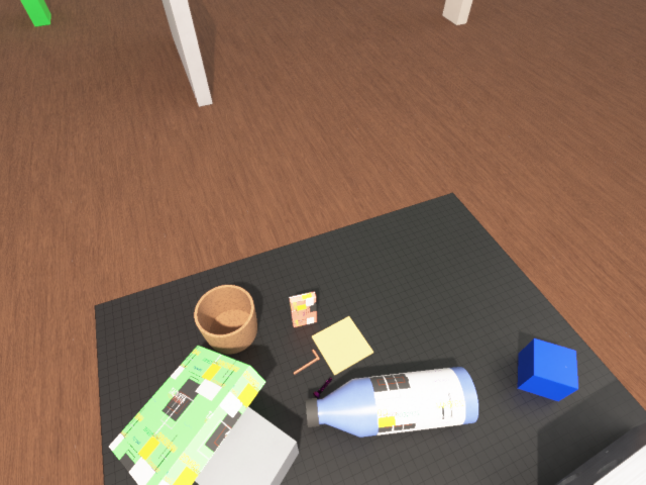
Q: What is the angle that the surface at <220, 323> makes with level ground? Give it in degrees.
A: 1 deg
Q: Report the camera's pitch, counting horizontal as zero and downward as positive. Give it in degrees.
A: 52 deg
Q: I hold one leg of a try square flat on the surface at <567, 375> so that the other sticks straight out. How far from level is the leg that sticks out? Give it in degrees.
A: 90 deg
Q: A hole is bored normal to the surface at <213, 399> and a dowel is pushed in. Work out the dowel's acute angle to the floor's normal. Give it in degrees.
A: 36 deg
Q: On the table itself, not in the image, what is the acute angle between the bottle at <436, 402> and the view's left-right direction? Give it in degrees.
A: 7 deg
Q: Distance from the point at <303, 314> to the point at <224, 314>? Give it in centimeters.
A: 11.8 centimetres
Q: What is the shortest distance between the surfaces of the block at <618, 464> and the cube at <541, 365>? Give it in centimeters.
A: 6.2 centimetres
